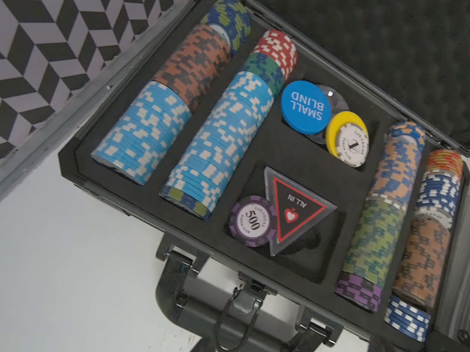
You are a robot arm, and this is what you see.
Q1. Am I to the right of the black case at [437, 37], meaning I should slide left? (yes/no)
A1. No

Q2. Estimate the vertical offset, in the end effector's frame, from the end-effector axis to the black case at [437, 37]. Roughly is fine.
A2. Up: 10 centimeters

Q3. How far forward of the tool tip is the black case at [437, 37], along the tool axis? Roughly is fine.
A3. About 24 centimeters

